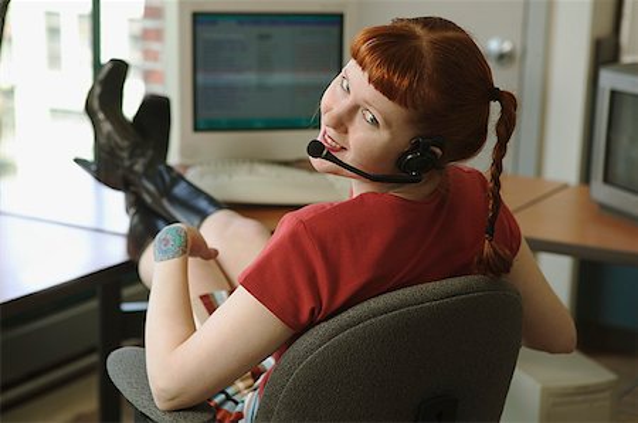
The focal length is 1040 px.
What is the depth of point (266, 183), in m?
2.293
